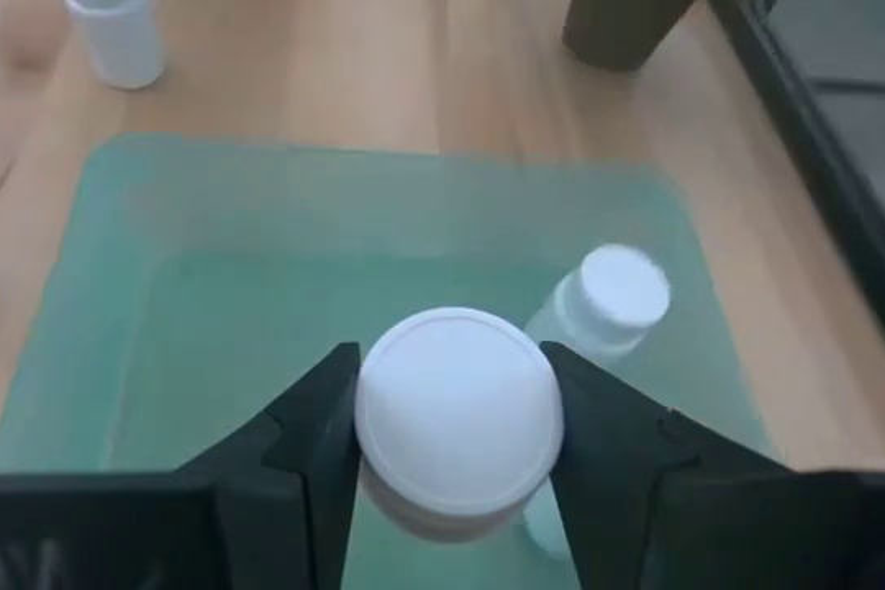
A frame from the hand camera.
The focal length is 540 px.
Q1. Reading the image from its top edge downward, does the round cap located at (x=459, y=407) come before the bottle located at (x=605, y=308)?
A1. no

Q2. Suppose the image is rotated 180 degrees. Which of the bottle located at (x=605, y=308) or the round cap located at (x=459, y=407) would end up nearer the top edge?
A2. the round cap

